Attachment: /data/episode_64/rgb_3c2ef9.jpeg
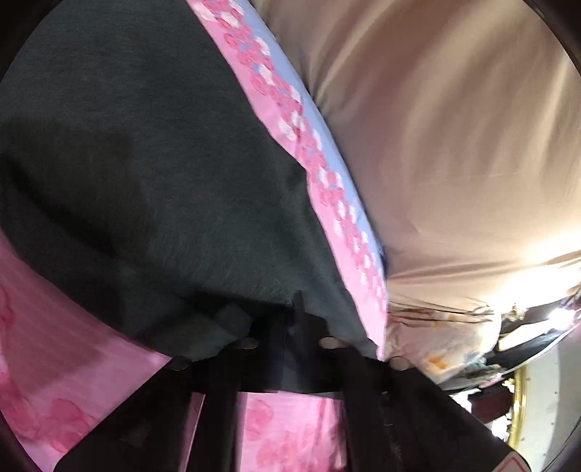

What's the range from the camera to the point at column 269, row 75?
Roughly 9.9 in.

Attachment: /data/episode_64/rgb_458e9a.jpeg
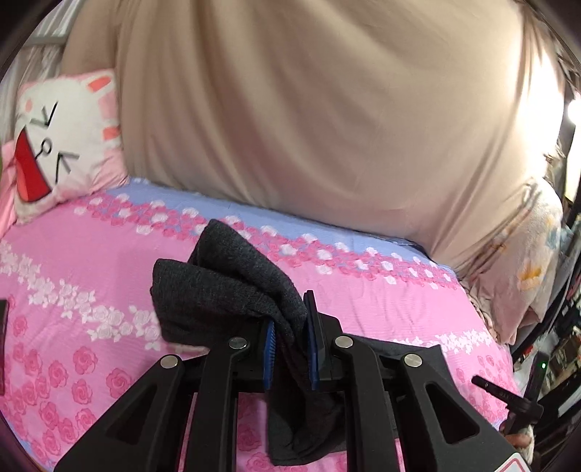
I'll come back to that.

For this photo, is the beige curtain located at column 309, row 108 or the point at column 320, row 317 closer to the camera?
Closer: the point at column 320, row 317

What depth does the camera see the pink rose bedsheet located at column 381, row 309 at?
16.8 in.

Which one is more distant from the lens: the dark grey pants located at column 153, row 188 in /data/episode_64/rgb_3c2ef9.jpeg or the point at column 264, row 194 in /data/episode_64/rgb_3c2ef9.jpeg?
Looks like the point at column 264, row 194 in /data/episode_64/rgb_3c2ef9.jpeg.

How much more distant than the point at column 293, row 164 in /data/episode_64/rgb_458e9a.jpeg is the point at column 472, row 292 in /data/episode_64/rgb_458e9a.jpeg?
6.5 in behind.

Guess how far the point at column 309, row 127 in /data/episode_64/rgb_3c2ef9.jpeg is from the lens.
About 13.7 in.

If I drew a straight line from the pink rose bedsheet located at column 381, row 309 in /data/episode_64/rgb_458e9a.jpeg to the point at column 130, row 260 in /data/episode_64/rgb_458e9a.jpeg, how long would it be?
~19.2 in

